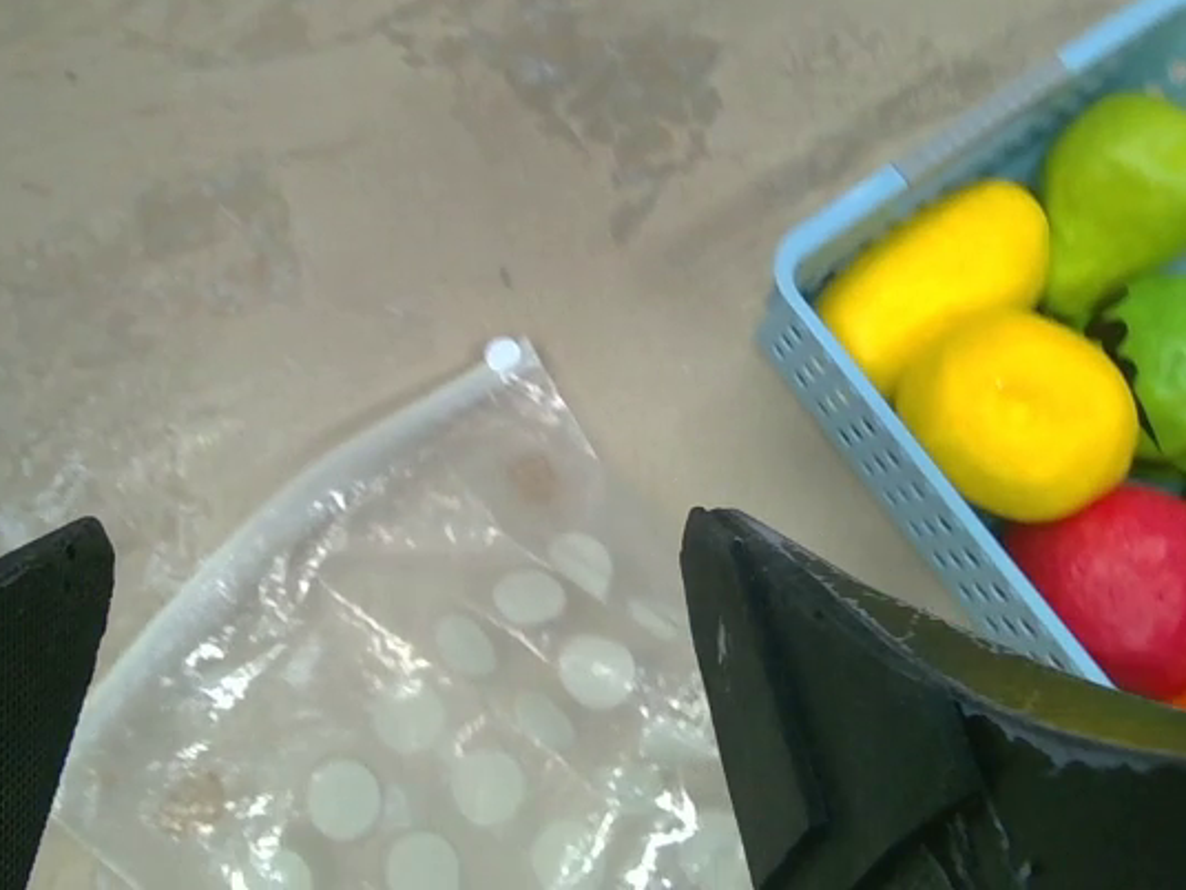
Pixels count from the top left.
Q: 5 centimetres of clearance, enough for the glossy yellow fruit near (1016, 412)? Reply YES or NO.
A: NO
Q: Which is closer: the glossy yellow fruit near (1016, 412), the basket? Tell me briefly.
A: It looks like the glossy yellow fruit is nearer.
